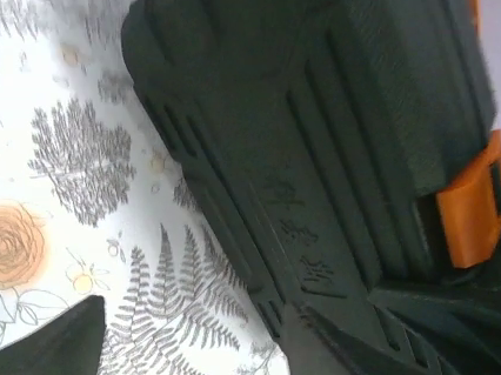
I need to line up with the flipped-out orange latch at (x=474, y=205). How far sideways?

Right: 10.4 centimetres

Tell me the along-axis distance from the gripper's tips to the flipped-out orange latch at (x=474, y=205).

About 3.8 centimetres

